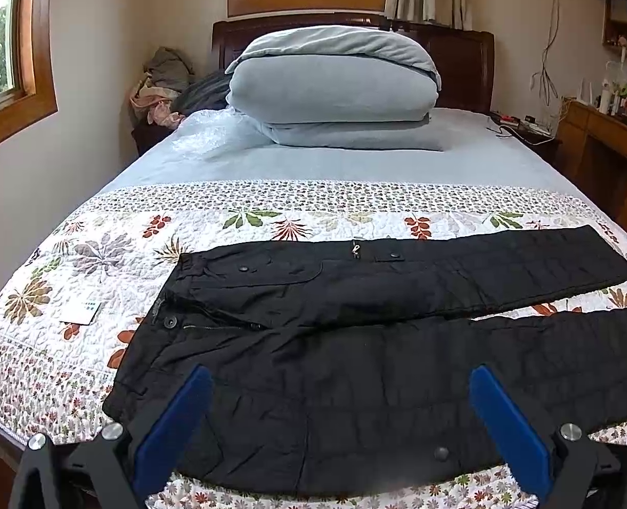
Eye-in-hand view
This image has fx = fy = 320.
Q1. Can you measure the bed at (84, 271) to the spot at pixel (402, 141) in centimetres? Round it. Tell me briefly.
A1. 95 centimetres

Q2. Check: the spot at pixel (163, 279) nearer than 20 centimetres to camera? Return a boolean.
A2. False

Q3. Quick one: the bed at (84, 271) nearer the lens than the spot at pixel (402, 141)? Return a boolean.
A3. True

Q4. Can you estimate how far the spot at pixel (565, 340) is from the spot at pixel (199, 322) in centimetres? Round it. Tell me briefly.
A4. approx 50 centimetres

